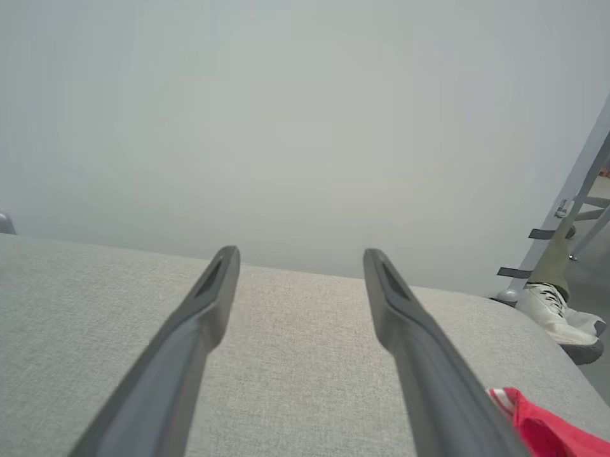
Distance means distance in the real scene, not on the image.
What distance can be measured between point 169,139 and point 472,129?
532 millimetres

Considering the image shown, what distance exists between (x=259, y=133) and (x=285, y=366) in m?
0.403

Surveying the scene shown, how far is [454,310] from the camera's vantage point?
0.411 metres

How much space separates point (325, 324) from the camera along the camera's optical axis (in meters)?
0.348

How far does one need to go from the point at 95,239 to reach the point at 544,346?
2.827 feet

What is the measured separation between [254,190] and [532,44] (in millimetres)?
498

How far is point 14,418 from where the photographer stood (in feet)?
0.701

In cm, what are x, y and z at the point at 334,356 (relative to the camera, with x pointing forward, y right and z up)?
(31.0, 2.9, -12.7)

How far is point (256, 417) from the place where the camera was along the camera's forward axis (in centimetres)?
24.4

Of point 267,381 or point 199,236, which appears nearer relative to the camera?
point 267,381

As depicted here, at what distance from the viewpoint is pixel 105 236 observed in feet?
2.309

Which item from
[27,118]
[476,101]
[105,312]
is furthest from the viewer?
[27,118]

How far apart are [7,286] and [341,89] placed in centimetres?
52.5

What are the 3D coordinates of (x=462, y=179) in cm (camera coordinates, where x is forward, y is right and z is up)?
(56.2, 27.9, 8.6)

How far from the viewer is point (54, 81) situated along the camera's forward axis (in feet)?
1.764

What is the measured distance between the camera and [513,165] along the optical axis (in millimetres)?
541

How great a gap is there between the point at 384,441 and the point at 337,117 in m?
0.454

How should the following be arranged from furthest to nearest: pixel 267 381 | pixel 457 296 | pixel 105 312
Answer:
pixel 457 296, pixel 105 312, pixel 267 381

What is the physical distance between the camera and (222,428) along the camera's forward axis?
0.765ft

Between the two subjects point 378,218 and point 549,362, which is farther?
point 378,218

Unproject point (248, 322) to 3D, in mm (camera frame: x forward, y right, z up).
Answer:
(335, -62, -102)

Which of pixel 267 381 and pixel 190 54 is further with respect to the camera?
pixel 190 54

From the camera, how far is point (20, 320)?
29.2 cm
